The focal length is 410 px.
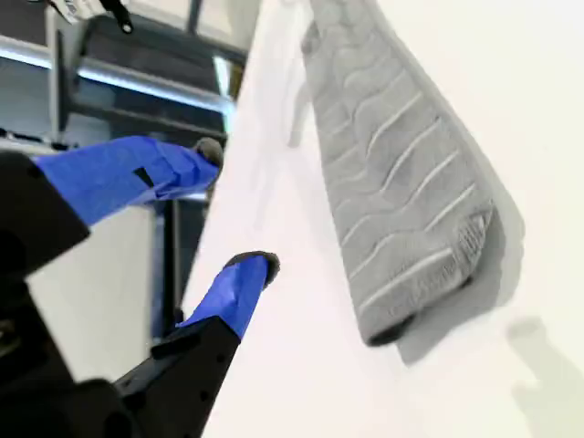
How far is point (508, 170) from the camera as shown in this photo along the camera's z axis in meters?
0.185

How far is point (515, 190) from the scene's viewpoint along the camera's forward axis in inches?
7.18

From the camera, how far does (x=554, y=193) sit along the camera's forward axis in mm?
167

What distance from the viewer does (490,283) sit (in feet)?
0.631

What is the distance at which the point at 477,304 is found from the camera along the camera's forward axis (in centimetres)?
19.8

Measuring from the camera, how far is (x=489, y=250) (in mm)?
194

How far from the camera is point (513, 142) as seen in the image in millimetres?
184

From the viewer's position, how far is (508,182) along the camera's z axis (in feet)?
0.607

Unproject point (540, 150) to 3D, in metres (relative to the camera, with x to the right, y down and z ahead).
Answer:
(0.102, -0.028, 0.172)

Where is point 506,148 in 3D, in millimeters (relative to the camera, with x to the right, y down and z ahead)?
(95, -32, 187)
